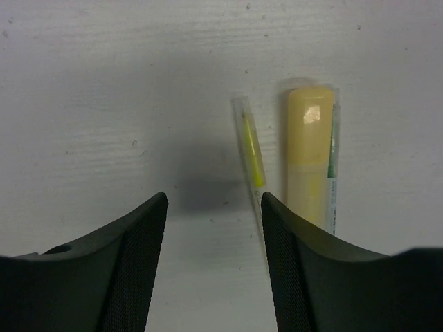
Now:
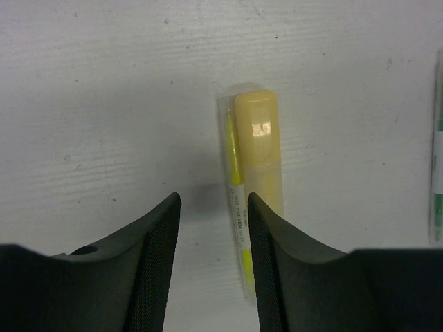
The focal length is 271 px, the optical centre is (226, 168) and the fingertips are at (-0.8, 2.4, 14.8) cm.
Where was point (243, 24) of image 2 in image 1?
[326, 13]
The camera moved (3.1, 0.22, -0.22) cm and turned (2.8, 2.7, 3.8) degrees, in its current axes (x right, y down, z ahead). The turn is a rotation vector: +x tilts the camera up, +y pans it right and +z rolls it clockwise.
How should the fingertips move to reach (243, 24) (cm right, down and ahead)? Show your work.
Same point in image 1: (326, 13)
Lens distortion: small
Without the rotation = (326, 13) rotated by (-2.8, -2.7, -3.8) degrees = (300, 27)
Shift in x = 300 - 243 = 57 px
Pixels from centre = 300 - 226 = 74 px
Depth = (focal length · move right - pixels from centre · move ahead) / shift = (271 · 3.1 - 74 · (-0.22)) / 57 = (840.1 - (-16.28)) / 57 = 856.38 / 57 = 15.0 cm
Right of the camera = (x - centre x) · depth / focal length = (243 - 226) · 15.0 / 271 = 0.9 cm
Down from the camera = (y - centre y) · depth / focal length = (24 - 168) · 15.0 / 271 = -8.0 cm
From the fingertips = (right, down, depth) - fingertips = (0.9, -8.0, 15.0) - (-0.8, 2.4, 14.8) = (1.7, -10.4, 0.2) cm
Between the fingers? no
